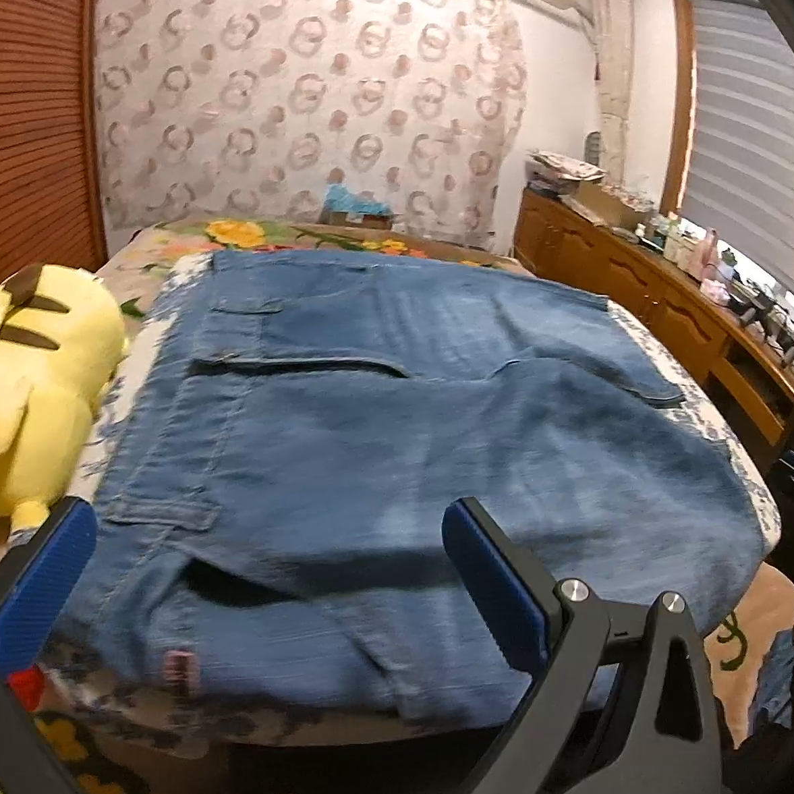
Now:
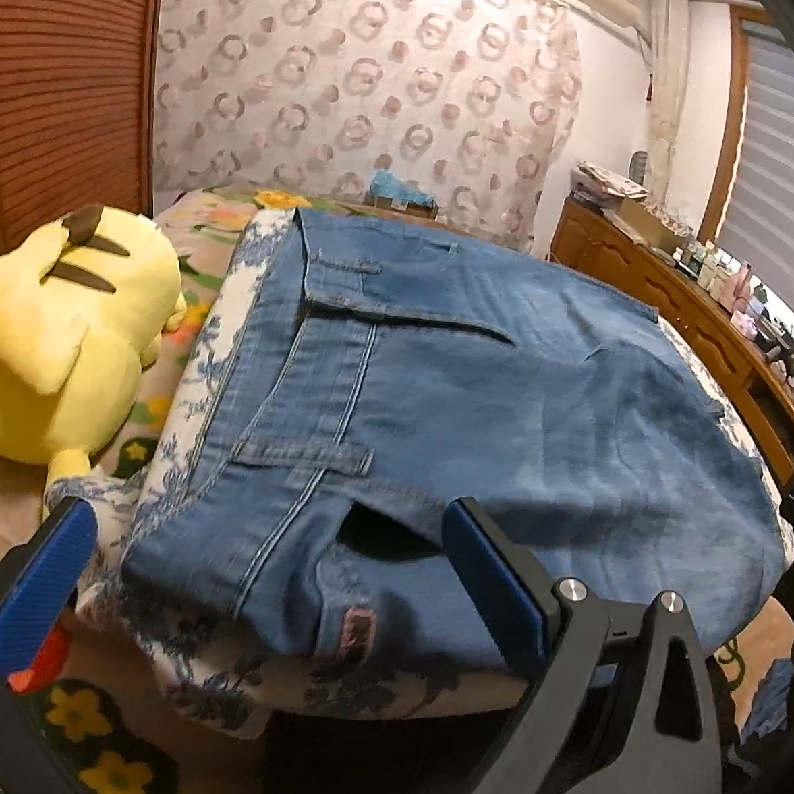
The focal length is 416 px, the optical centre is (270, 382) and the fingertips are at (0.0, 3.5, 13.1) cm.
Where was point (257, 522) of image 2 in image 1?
[110, 573]
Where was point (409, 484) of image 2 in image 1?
[246, 537]
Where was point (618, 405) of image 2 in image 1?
[522, 424]
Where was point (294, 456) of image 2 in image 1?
[150, 514]
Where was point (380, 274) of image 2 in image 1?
[281, 313]
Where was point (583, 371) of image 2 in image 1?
[484, 391]
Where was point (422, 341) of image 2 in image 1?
[293, 387]
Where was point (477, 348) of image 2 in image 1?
[356, 385]
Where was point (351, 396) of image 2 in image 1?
[214, 451]
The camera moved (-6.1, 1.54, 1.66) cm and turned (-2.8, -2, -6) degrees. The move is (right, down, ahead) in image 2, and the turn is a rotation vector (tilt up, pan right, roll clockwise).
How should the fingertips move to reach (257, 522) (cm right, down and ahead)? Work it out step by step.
Same point in image 1: (110, 573)
Lens distortion: too large to triangulate
Depth by eye ≈ 13.2 cm
Right of the camera ≈ -0.4 cm
Down from the camera ≈ 4.6 cm
Offset = (right, down, depth) − fingertips = (-0.4, 4.6, 13.2) − (0.0, 3.5, 13.1) = (-0.4, 1.1, 0.1) cm
Between the fingers? maybe
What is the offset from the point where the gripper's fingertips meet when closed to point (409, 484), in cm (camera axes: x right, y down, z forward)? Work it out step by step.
Same point in image 1: (246, 537)
Lens distortion: small
With the camera's turn undone = (246, 537) rotated by (2.8, 2, 6) degrees = (246, 511)
Parallax in x = 246 − 409 = -163 px
Pixels from centre = 246 − 270 = -24 px
Depth = (focal length × move right − pixels from centre × move ahead) / parallax = (416 × (-6.1) − (-24) × 1.66) / (-163) = (-2537.6 − (-39.84)) / (-163) = -2497.76 / (-163) = 15.3 cm
Right of the camera ≈ 5.5 cm
Down from the camera ≈ 4.0 cm
Offset = (right, down, depth) − fingertips = (5.5, 4.0, 15.3) − (0.0, 3.5, 13.1) = (5.5, 0.5, 2.2) cm
Between the fingers? no
